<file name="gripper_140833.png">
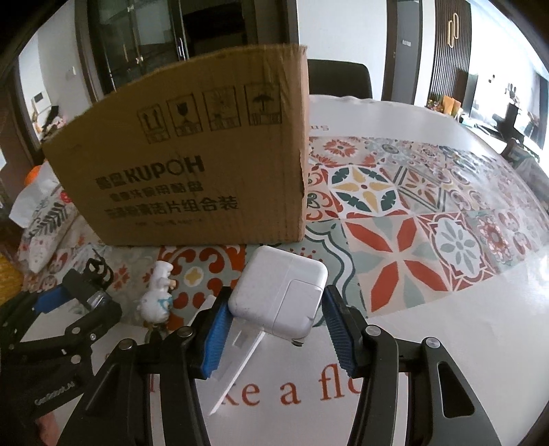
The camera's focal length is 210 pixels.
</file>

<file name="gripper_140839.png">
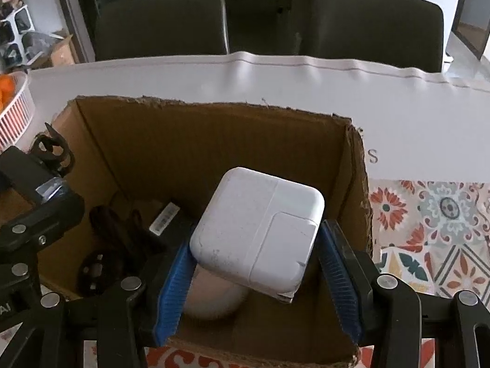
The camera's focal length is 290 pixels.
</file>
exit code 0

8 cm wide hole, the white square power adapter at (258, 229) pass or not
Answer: yes
